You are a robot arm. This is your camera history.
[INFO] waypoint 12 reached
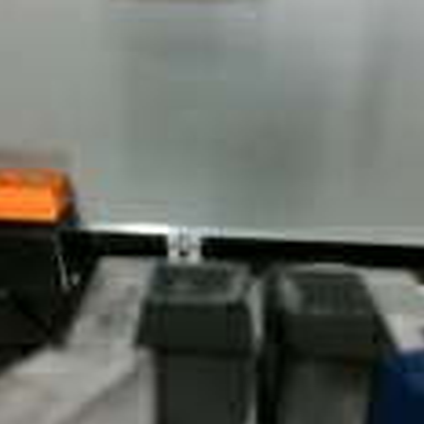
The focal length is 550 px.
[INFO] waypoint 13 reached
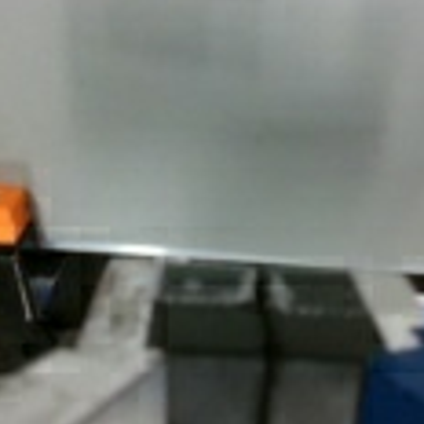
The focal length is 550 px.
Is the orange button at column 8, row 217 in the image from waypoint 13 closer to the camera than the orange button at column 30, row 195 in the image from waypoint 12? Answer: Yes.
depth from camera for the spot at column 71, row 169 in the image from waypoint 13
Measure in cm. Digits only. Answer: 19.6
